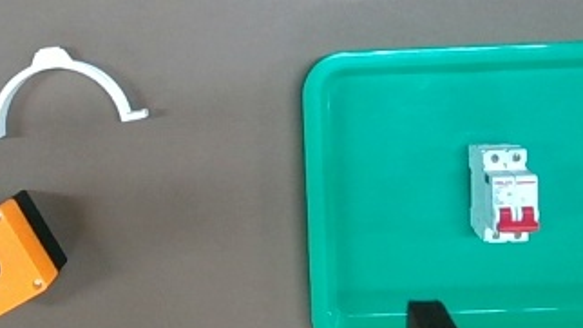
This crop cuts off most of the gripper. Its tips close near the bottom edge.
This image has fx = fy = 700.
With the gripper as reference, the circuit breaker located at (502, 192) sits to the right.
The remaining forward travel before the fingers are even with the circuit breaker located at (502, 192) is 37.1 centimetres.
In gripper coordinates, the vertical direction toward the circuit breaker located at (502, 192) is down.
